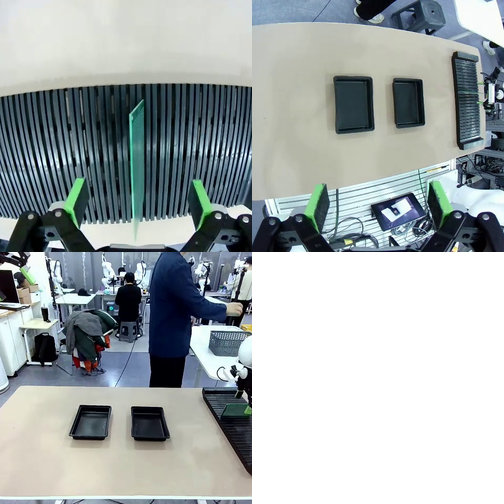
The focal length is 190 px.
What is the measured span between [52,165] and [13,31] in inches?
6.69

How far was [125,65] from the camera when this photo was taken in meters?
0.200

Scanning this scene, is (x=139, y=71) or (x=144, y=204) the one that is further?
(x=144, y=204)

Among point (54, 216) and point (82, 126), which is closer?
point (54, 216)

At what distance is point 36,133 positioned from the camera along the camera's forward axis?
196mm

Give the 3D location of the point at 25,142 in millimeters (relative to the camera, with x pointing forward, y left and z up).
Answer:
(197, 117, -18)

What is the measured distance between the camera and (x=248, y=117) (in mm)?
199

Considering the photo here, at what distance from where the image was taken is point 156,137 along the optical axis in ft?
0.662

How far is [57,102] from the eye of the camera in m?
0.187

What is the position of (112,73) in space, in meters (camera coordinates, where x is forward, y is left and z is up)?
(0.202, 0.015, 0.058)

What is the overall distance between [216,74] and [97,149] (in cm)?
16.8

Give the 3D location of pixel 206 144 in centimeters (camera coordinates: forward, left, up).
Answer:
(20.6, -9.5, -2.2)

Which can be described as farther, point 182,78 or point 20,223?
point 182,78

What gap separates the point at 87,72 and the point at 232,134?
18.8cm

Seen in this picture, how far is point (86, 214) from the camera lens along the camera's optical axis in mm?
227

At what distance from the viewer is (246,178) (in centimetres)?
22.4

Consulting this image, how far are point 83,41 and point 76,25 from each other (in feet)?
0.074

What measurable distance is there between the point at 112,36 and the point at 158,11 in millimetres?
60

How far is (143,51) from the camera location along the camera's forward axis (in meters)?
0.197

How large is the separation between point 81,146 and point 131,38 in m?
0.131

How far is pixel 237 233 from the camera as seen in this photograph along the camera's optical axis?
0.268 feet
